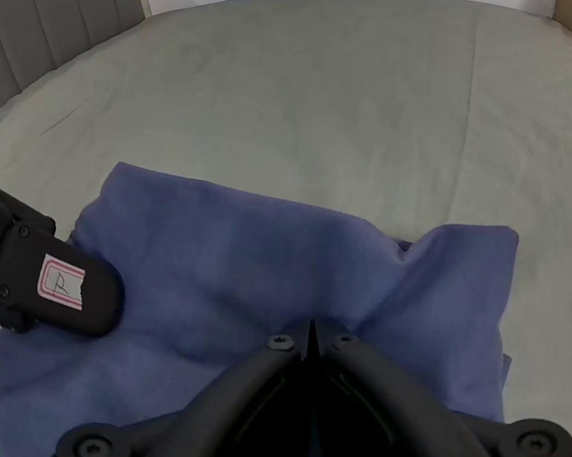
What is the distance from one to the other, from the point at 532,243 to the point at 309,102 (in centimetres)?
21.5

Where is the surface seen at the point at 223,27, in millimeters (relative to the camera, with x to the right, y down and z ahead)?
(-138, -404, 536)

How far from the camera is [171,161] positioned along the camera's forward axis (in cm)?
23.4

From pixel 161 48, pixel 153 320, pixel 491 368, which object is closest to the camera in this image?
pixel 491 368

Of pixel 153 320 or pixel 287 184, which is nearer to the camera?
pixel 153 320

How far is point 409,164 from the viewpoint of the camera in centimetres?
19.5

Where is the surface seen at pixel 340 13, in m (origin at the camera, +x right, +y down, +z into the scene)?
(0.102, -0.430, 0.513)

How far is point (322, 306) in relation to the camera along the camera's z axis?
0.119m

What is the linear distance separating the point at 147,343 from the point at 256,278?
6.4 cm

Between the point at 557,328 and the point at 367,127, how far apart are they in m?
0.192

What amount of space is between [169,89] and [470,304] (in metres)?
0.376

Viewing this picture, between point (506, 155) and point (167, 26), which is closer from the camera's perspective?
point (506, 155)

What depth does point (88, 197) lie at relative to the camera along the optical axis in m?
0.221

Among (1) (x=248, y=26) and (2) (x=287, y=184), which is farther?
(1) (x=248, y=26)

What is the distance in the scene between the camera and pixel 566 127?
198mm

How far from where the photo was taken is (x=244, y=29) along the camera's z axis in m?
0.500

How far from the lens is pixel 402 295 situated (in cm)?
11.1

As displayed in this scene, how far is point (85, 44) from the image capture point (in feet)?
2.542

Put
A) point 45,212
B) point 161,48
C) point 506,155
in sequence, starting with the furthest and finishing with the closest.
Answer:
point 161,48 → point 45,212 → point 506,155

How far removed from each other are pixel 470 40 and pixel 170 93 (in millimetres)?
446

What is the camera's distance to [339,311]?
0.380ft

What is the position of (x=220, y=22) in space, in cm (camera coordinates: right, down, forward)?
(-16.1, -46.0, 58.6)

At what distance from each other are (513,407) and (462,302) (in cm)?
5.8
